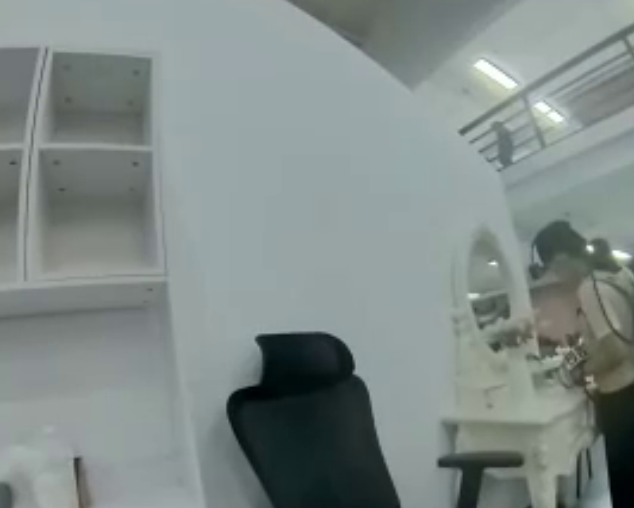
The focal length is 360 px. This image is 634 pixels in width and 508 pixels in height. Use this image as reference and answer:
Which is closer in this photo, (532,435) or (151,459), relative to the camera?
(151,459)

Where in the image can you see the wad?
(39, 490)

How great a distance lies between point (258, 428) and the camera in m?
0.789

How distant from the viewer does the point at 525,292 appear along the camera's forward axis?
1.877m

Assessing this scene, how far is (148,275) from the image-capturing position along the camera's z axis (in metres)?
0.700

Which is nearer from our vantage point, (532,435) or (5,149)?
(5,149)

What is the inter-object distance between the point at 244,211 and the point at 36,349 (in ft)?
2.252

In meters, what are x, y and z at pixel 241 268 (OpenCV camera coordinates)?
(-0.218, 0.038, 1.039)

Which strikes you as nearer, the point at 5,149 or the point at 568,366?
the point at 5,149

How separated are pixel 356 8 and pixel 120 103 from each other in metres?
4.314

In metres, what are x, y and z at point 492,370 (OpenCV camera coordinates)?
(0.719, 0.448, 1.326)

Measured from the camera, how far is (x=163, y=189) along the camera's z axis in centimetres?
77.9

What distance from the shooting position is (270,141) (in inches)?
49.27

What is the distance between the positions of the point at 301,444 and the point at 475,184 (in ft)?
5.531

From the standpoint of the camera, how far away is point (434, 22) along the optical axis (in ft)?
13.036

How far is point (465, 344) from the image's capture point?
1.447 metres

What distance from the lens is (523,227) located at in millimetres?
4196

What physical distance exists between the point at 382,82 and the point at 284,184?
0.942 m
